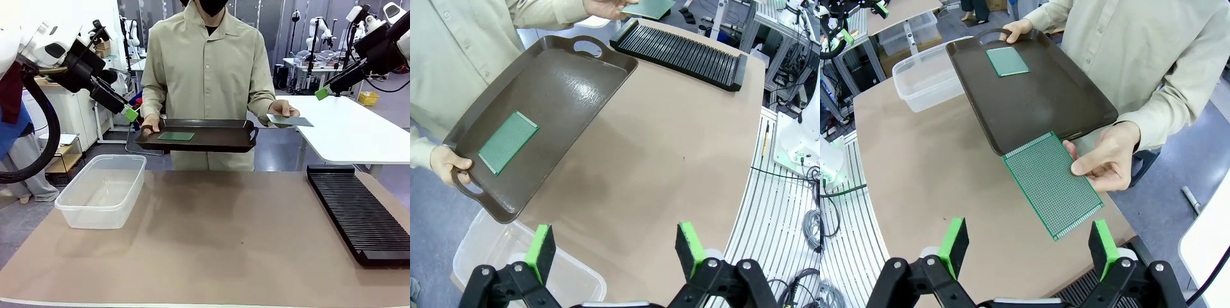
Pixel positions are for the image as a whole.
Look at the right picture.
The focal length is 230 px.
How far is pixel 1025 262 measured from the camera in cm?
51.6

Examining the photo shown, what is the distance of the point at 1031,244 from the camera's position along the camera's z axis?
537mm

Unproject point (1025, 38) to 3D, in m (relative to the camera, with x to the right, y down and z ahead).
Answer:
(0.003, -0.358, 0.604)

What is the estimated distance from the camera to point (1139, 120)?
0.352m

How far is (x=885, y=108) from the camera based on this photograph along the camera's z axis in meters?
0.690

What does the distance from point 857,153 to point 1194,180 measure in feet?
7.839

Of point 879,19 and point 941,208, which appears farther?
point 879,19

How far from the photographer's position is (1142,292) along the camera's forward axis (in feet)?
0.283

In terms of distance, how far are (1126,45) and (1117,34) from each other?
0.035 meters

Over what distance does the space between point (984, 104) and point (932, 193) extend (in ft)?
0.937

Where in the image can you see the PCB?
(1051, 184)

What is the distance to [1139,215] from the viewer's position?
150.0 cm

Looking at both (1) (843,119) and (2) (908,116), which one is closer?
(2) (908,116)

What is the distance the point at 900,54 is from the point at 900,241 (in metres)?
1.766

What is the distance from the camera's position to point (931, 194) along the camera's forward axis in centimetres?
57.3

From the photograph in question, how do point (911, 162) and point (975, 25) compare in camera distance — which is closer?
point (911, 162)

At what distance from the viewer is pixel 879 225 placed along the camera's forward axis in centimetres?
51.7

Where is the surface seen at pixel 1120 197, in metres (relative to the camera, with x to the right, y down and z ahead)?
(0.698, 0.262, 1.560)
